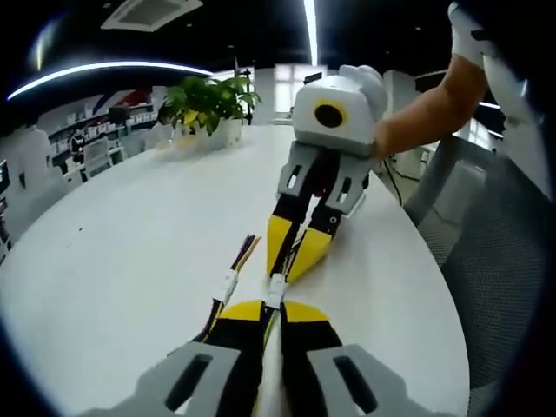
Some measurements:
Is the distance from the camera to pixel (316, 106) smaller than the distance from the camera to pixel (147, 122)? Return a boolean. true
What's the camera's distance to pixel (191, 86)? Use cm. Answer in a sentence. The distance between the camera and pixel (191, 86) comes out to 47.3 cm.
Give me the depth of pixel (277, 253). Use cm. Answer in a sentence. In camera coordinates, pixel (277, 253) has a depth of 14.8 cm.
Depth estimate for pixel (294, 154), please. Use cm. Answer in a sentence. From the lens, pixel (294, 154) is about 17.4 cm away.
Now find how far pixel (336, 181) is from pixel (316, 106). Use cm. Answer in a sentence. The distance of pixel (316, 106) from pixel (336, 181) is about 6.8 cm.
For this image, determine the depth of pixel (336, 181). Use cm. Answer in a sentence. The depth of pixel (336, 181) is 15.5 cm.
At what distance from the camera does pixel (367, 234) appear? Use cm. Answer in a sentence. In camera coordinates, pixel (367, 234) has a depth of 21.6 cm.
